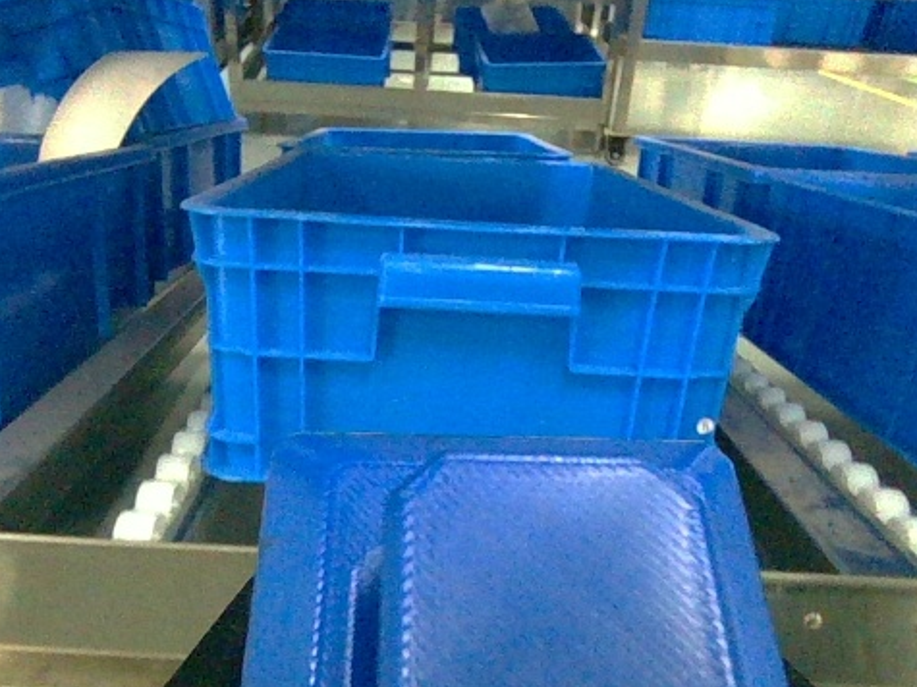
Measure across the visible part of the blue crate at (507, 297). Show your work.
True span ≈ 29.3 cm
Edge pixels: (212, 320), (758, 278)
Span in pixels = √((758 - 212)² + (320 - 278)²) = 548 px
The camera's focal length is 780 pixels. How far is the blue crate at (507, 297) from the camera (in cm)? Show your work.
Distance = focal length × true span / span in pixels = 780 × 29.3 / 548 = 41.7 cm
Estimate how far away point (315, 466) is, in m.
0.069
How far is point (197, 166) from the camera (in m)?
0.978
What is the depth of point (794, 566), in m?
0.424
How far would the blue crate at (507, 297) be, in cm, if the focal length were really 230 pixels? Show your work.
Distance = focal length × true span / span in pixels = 230 × 29.3 / 548 = 12.3 cm
